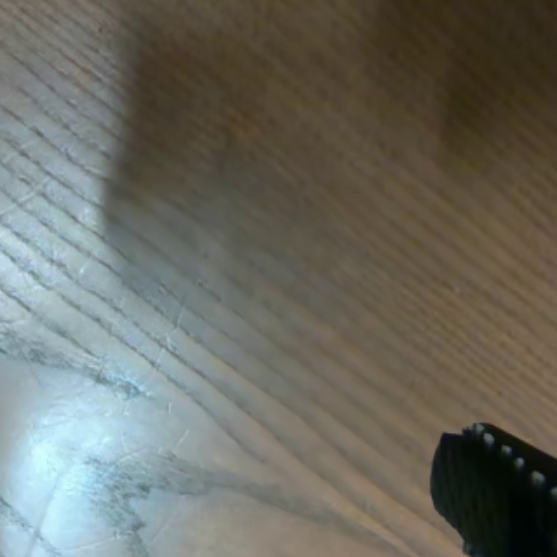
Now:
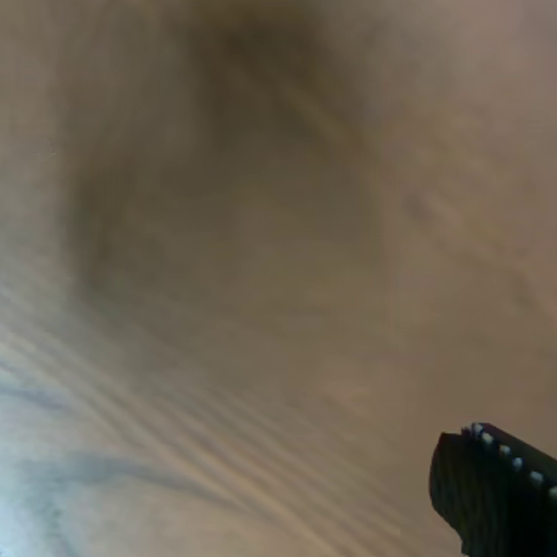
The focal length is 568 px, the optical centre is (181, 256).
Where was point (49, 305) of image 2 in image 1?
[130, 247]
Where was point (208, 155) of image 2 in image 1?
out of view
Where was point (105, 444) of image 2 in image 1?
[209, 450]
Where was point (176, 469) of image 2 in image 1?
[313, 493]
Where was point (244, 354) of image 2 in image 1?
[449, 344]
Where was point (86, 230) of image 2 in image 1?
[193, 125]
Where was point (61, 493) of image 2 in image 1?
[145, 502]
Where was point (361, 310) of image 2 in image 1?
out of view
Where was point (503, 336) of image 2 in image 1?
out of view
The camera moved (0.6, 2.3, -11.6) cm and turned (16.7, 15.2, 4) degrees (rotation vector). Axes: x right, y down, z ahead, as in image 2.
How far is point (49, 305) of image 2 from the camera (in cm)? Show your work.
In image 1: (130, 247)
Lens distortion: small
Without the rotation = (130, 247) rotated by (-16.7, -15.2, -4) degrees = (-30, 432)
Shift in y = 432 - 305 = 127 px
Pixels from centre = 432 - 256 = 176 px
Depth = (focal length * move down - pixels from centre * move ahead) / shift = (568 * 2.3 - 176 * (-11.6)) / 127 = (1306.4 - (-2041.6)) / 127 = 3348 / 127 = 26.4 cm
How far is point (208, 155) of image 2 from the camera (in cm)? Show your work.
In image 1: out of view, so can't triangulate
Estimated depth: about 28.3 cm
